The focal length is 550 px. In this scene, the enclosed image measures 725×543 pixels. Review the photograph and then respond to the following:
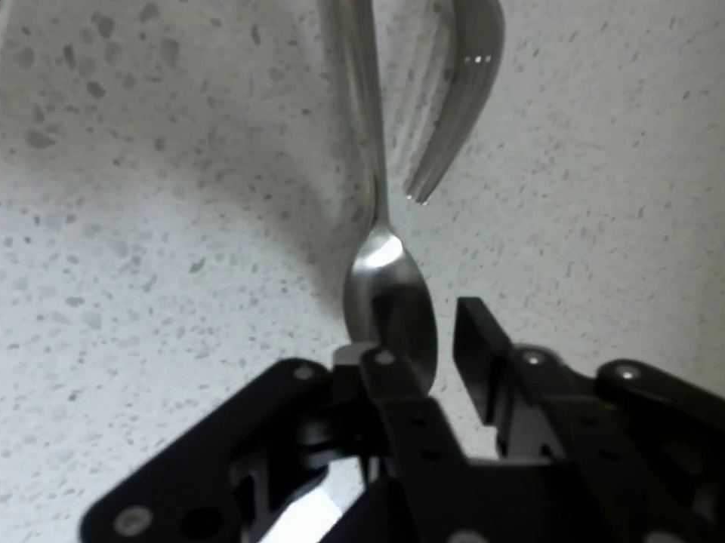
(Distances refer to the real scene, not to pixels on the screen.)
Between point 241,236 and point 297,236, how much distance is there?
1.8cm

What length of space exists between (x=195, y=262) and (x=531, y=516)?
101mm

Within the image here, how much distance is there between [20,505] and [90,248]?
2.73 inches

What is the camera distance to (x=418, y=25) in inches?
6.62

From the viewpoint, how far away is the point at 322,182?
0.163 meters

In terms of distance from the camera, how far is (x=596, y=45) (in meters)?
0.219

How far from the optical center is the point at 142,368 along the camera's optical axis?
14.5 cm

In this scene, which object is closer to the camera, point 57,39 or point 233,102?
point 57,39

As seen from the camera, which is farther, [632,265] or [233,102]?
[632,265]

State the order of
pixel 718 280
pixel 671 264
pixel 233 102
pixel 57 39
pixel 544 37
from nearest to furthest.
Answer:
pixel 57 39 < pixel 233 102 < pixel 544 37 < pixel 671 264 < pixel 718 280

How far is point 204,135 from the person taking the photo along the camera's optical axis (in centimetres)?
13.8

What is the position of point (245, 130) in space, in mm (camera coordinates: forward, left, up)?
(145, 31, 37)

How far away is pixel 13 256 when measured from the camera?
12.0cm

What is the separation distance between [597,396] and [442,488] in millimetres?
59

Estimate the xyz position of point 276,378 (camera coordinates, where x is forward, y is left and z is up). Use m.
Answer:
(0.115, 0.018, -0.023)

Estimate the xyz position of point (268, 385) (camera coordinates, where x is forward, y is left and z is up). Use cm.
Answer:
(11.3, 1.9, -2.4)

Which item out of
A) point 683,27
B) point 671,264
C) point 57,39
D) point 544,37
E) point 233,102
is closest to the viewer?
point 57,39

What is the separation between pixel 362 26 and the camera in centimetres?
15.6

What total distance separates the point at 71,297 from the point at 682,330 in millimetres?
330

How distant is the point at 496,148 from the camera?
203 mm

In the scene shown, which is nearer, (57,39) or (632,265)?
(57,39)

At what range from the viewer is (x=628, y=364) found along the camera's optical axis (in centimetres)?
12.7

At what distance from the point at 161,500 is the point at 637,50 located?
0.244 meters
